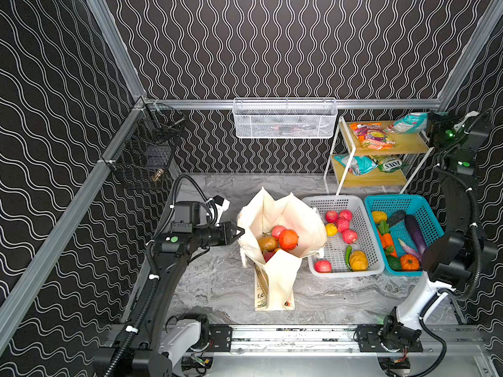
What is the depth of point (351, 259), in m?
0.894
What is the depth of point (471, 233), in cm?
49.5
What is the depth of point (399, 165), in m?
1.020
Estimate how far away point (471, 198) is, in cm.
54.2
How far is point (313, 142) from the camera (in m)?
1.130
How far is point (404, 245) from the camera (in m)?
0.951
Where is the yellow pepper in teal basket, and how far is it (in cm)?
(378, 216), 100.5 cm
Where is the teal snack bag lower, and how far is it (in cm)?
(356, 165), 100.7 cm
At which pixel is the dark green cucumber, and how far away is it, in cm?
(395, 218), 102.1 cm
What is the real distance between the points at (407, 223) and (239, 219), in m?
0.730
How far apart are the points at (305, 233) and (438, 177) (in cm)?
42.8
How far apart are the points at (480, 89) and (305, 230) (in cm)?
74.4
